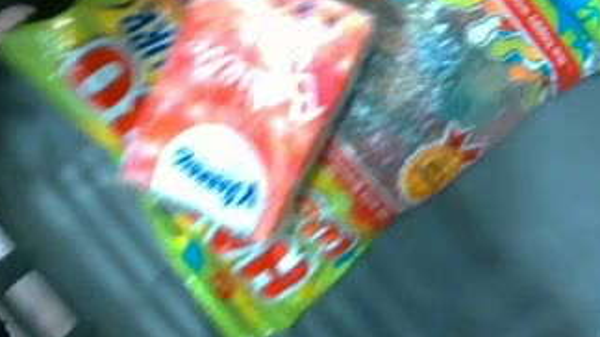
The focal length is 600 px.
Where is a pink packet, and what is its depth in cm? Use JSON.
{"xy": [269, 50], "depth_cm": 17.5}
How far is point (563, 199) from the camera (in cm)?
22.2
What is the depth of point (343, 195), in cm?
20.3
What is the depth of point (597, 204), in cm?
22.2
